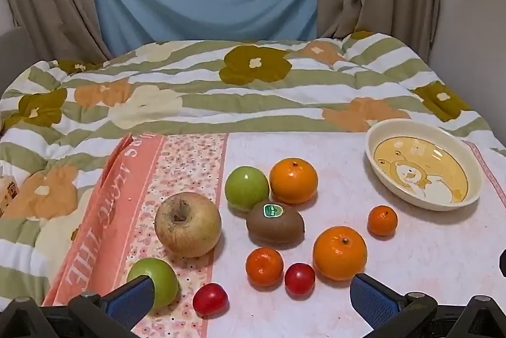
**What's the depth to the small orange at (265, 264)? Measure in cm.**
29.9 centimetres

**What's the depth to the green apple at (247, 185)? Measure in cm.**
35.6 centimetres

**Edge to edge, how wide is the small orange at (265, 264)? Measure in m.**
0.038 metres

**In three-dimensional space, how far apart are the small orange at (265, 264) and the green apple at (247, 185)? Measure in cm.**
10.2 centimetres

